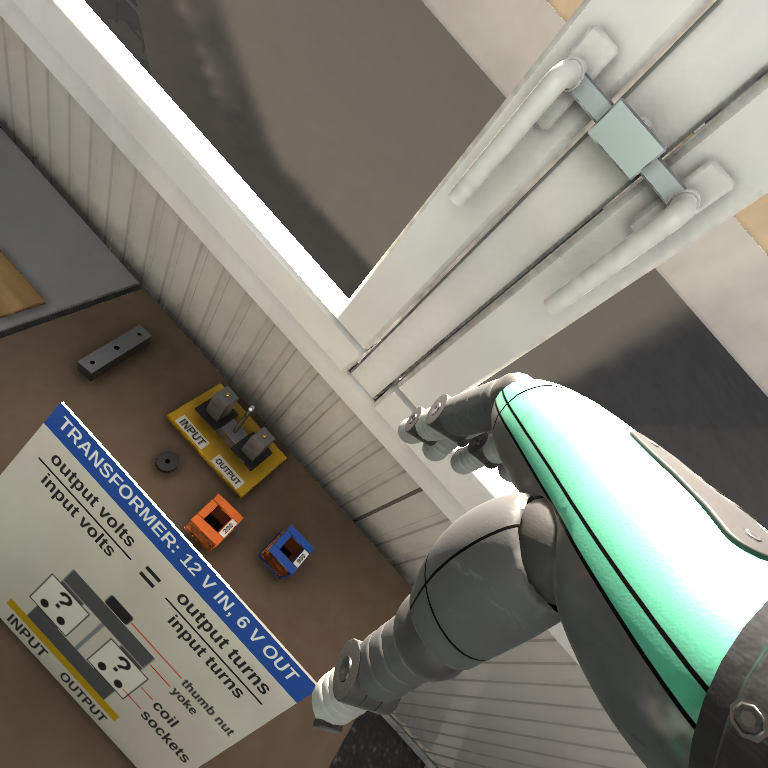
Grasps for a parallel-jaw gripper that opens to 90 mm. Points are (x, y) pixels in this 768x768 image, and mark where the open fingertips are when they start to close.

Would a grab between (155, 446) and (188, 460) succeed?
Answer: No

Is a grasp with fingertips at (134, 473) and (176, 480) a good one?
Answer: No

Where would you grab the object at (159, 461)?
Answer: [[149, 457], [182, 469]]

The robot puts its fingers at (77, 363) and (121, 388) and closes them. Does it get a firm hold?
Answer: No

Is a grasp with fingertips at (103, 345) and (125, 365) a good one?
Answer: Yes

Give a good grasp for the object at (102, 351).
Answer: [[97, 342], [140, 363]]

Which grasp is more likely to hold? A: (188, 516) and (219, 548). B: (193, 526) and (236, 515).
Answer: A

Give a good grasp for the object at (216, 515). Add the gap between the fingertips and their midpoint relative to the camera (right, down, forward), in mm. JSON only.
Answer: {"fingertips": [[196, 506], [230, 539]], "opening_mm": 80, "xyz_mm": [-283, 230, 706]}

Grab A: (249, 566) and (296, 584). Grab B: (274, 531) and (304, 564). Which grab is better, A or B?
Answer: B

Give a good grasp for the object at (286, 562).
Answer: [[270, 535], [300, 568]]

